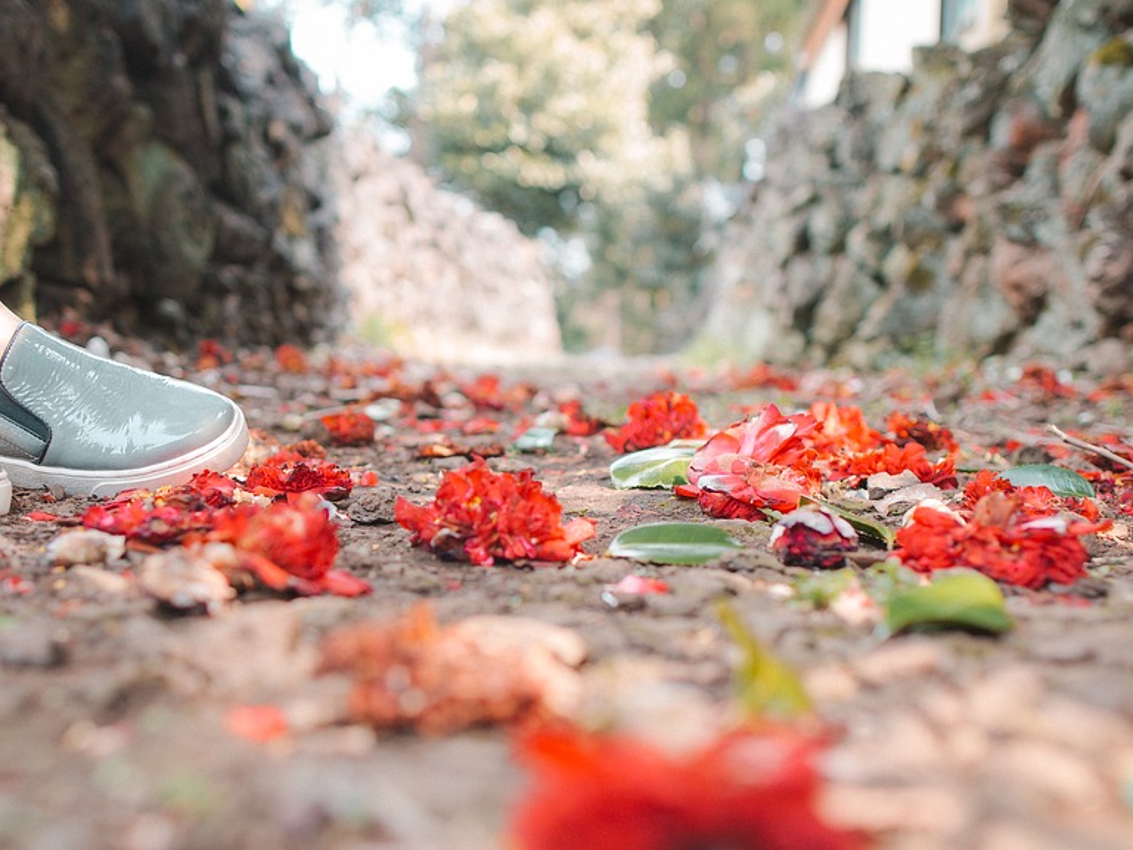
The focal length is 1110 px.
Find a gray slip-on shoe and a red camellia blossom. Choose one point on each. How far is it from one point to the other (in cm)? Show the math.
Gray slip-on shoe: at (86, 422), depth ≈ 64.7 cm
Red camellia blossom: at (673, 809), depth ≈ 28.7 cm
Difference across the image ≈ 31.6 cm
Depth difference = 64.7 - 28.7 = 36.0 cm
Distance = √(difference across the image² + depth difference²) = √(31.6² + 36.0²) = 47.9 cm
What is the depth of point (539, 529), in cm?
54.0
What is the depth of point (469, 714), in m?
0.361
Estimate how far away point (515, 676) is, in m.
0.365
